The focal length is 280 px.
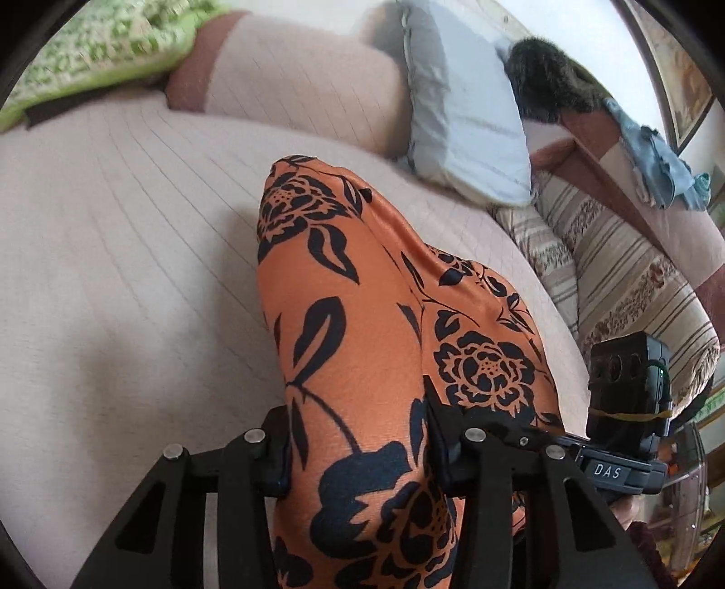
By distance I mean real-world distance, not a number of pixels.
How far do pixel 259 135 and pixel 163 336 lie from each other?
39.8 cm

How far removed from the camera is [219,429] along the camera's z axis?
17.1 centimetres

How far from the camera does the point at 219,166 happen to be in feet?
1.042

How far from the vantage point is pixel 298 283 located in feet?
0.356

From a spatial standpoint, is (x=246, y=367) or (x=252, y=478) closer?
(x=252, y=478)

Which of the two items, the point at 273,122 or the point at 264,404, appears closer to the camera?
the point at 264,404

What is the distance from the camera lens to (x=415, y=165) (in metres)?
0.464

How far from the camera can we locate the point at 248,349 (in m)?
0.213

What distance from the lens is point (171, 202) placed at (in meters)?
0.254

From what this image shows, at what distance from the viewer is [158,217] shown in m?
0.236

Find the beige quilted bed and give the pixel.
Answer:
(113, 249)

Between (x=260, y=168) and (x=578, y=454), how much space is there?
1.507 feet

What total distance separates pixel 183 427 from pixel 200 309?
0.101 metres

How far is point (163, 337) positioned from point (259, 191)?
221 millimetres

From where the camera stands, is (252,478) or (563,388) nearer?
(252,478)

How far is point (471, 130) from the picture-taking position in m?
0.444

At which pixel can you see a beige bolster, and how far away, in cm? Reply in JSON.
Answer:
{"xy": [295, 81], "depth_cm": 38.0}

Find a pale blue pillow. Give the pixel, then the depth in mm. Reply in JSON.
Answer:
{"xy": [461, 122], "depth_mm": 426}

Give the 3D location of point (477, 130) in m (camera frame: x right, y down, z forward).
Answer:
(0.235, -0.375, 0.450)

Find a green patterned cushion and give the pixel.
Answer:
(91, 41)

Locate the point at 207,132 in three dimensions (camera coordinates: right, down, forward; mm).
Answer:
(-268, -313, 358)
